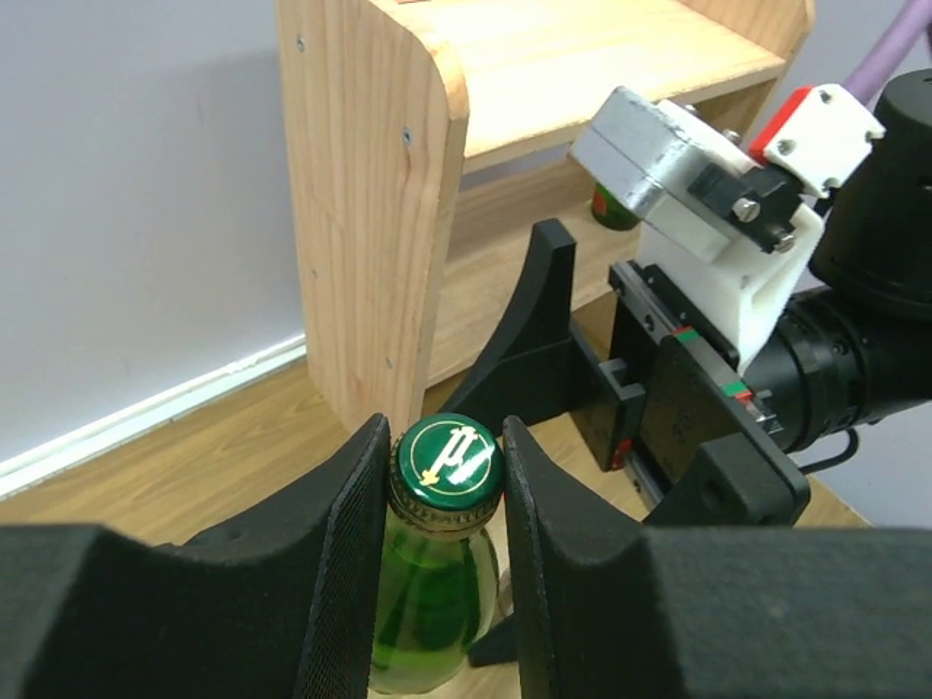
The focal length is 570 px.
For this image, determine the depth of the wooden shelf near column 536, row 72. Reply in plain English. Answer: It's 40.1 centimeters away.
